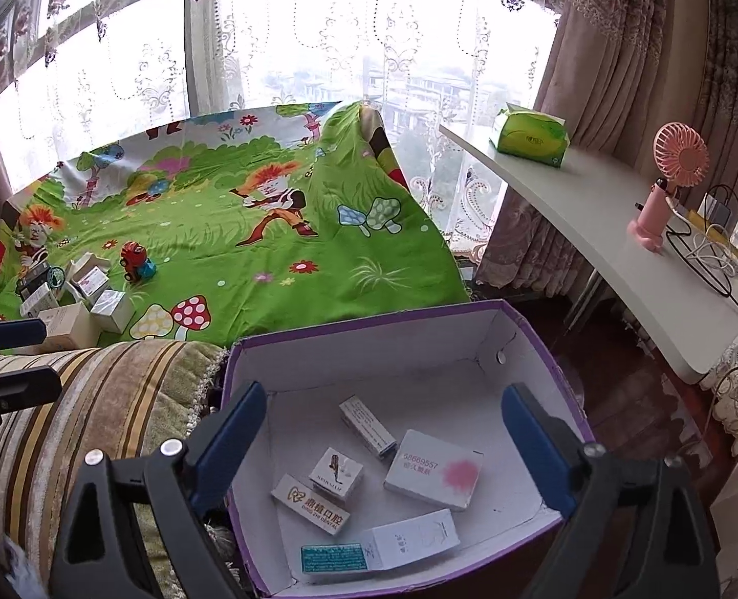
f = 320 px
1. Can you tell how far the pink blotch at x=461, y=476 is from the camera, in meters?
Around 0.270 meters
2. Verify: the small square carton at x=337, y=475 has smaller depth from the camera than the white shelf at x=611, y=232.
Yes
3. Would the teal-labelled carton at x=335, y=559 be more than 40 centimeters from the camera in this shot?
No
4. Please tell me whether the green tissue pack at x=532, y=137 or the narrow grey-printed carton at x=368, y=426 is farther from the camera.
The green tissue pack
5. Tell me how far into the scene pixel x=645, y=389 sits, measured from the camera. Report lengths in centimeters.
Around 96.5 centimeters
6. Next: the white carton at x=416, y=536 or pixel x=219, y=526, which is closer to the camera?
Pixel x=219, y=526
